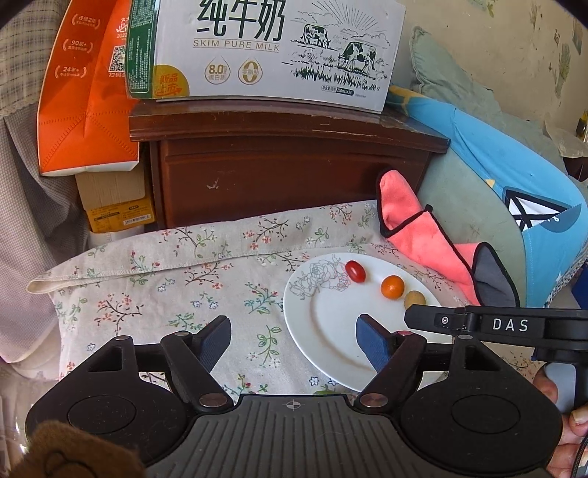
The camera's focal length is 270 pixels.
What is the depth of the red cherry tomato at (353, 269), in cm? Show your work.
True size ~ 3.2 cm
Opposite edges: (346, 262), (364, 280)
Apparent size = sqrt((364 - 346)**2 + (280 - 262)**2) = 25 px
Distance = focal length * true size / apparent size = 270 * 3.2 / 25 = 34.6 cm
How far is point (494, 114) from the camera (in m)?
0.718
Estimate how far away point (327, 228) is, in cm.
38.5
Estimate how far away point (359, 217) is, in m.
0.416
